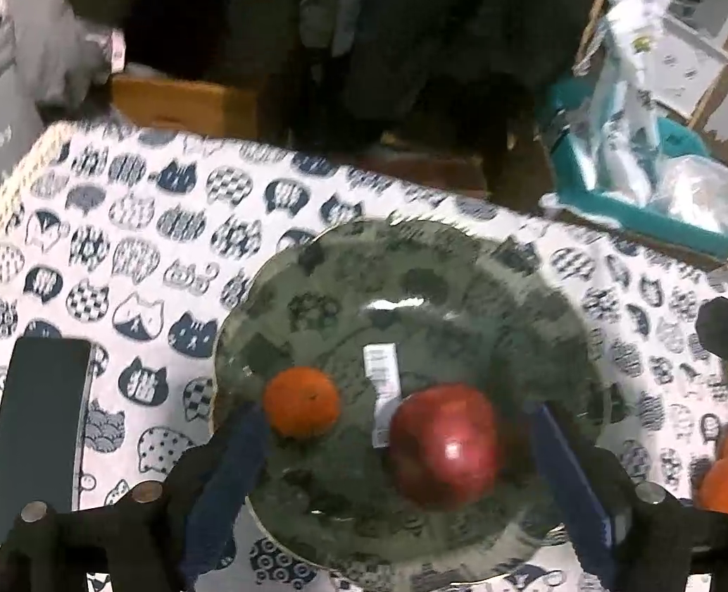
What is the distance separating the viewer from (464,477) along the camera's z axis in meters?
0.21

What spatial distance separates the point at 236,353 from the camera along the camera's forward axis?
11.53 inches

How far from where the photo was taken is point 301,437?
0.819 feet

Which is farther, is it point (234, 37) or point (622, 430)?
point (234, 37)

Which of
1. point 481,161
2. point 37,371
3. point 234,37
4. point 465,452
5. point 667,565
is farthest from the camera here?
point 481,161

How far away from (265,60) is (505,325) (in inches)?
17.80

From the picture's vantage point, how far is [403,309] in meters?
0.33

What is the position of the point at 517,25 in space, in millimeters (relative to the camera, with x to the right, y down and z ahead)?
(197, -359, 466)

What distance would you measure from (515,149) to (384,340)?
0.47m

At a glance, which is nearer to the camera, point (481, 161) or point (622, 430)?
point (622, 430)

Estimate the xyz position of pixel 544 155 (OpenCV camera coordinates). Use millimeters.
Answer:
(246, -194, 535)

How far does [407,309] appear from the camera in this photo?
0.33 meters

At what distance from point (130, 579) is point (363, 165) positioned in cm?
77.2

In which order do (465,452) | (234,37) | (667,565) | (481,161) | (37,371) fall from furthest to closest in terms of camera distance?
(481,161), (234,37), (37,371), (465,452), (667,565)

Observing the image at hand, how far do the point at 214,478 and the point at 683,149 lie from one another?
2.915ft

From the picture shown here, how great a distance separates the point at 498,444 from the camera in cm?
22.5

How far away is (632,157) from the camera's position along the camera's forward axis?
1.661ft

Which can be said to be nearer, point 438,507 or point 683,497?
point 438,507

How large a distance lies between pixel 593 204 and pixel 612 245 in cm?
13.2

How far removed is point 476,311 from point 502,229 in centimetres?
8.4

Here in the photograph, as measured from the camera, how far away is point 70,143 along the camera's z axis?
0.34 m

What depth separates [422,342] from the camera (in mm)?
316

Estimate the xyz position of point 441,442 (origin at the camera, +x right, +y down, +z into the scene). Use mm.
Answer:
(40, 77, 214)
